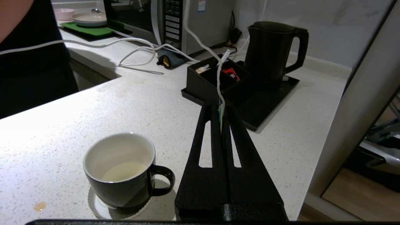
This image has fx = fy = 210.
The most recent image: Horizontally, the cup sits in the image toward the left.
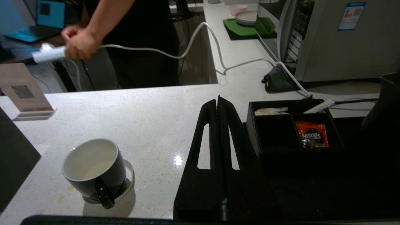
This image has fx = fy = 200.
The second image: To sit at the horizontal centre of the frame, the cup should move right.
